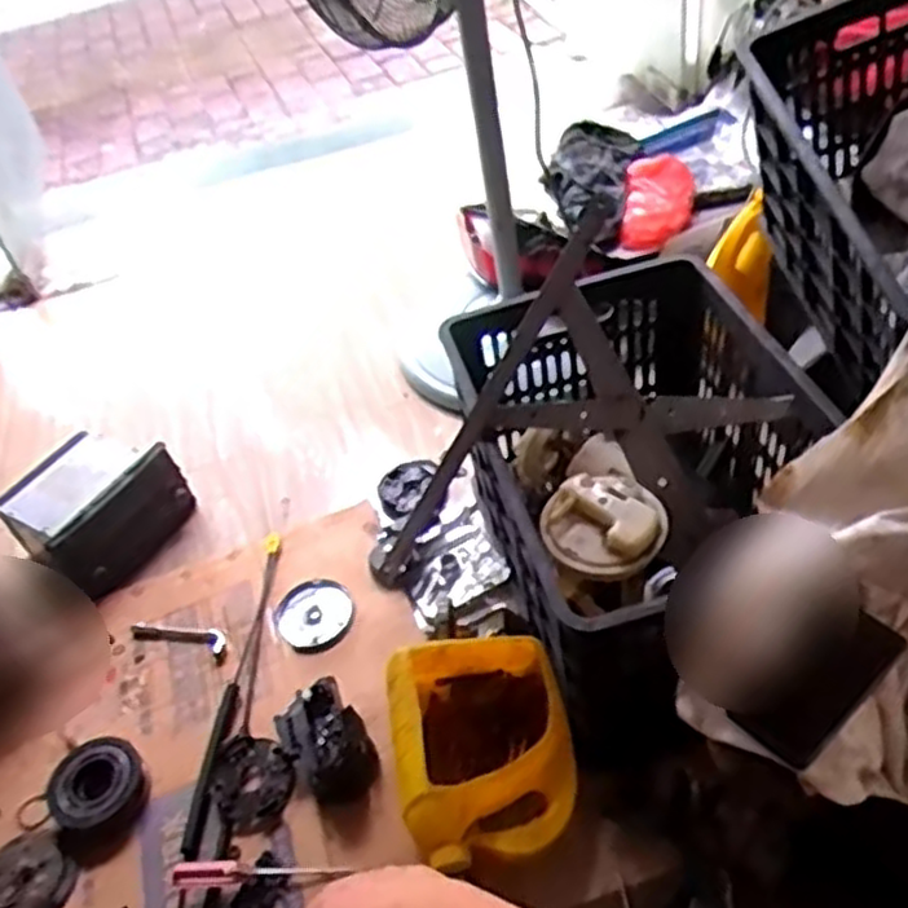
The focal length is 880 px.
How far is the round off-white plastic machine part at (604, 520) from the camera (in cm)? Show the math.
Edges: (539, 527), (668, 527)
True size ≈ 12.8 cm
Size in pixels = 668 − 539 = 129 px
Depth = focal length × true size / size in pixels = 880 × 12.8 / 129 = 87.3 cm
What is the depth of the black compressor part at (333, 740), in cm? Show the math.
Edges: (299, 690), (359, 798)
True size ≈ 13.5 cm
Size in pixels = √((359 − 299)² + (798 − 690)²) = 124 px
Depth = focal length × true size / size in pixels = 880 × 13.5 / 124 = 95.8 cm
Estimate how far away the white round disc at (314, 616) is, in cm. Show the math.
Edges: (272, 616), (354, 616)
True size ≈ 10.2 cm
Size in pixels = 354 − 272 = 82 px
Depth = focal length × true size / size in pixels = 880 × 10.2 / 82 = 109.5 cm
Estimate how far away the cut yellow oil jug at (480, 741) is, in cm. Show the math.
Edges: (460, 638), (460, 873)
True size ≈ 24.1 cm
Size in pixels = 873 − 638 = 235 px
Depth = focal length × true size / size in pixels = 880 × 24.1 / 235 = 90.2 cm
